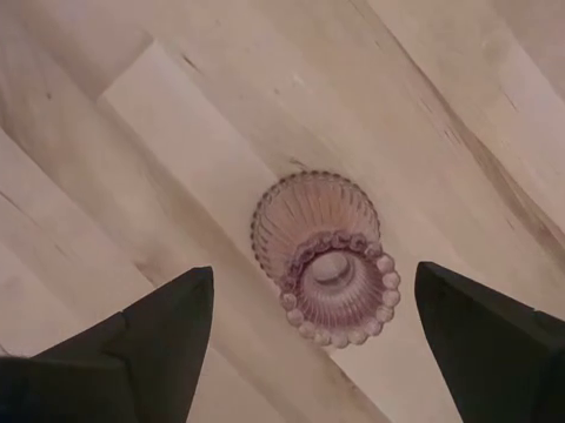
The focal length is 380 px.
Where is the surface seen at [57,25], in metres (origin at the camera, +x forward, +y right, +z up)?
(0.194, -0.115, 0.095)

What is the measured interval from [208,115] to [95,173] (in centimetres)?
6.9

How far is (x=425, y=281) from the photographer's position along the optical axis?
10.0 cm

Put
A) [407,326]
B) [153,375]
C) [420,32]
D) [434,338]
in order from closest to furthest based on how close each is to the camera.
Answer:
[153,375] < [434,338] < [420,32] < [407,326]

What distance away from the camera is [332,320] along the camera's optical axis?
0.126m

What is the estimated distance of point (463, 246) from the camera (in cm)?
20.8

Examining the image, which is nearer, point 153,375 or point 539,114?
point 153,375

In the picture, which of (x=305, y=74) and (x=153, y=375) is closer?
(x=153, y=375)

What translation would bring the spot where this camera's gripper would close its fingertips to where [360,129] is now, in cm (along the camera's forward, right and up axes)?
(9.1, 3.0, 6.2)

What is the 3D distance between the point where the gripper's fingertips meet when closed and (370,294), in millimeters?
27

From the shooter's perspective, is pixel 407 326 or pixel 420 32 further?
pixel 407 326

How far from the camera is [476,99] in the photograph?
0.197 meters

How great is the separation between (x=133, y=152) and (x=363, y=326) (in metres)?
0.149

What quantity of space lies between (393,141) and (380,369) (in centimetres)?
12.9

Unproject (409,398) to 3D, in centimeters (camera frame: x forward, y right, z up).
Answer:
(22.1, 7.4, -11.0)

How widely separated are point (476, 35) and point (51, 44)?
0.712 ft

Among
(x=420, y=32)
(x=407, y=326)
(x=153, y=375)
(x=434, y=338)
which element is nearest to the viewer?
(x=153, y=375)

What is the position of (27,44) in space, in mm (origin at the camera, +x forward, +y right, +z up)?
(196, -131, 86)

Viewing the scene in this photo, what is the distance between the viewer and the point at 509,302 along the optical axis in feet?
0.261

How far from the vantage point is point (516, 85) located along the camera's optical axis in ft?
0.643

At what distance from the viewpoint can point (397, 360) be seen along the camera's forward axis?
217 millimetres

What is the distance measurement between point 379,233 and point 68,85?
18.1cm

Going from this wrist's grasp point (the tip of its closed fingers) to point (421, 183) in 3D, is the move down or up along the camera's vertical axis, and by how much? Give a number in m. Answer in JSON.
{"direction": "up", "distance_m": 0.034}

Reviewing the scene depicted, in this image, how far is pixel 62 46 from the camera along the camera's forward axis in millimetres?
196

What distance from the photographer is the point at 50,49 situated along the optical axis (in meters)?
0.196

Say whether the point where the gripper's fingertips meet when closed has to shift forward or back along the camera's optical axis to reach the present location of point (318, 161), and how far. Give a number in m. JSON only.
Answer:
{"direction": "forward", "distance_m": 0.093}

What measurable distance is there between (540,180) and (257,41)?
6.55 inches
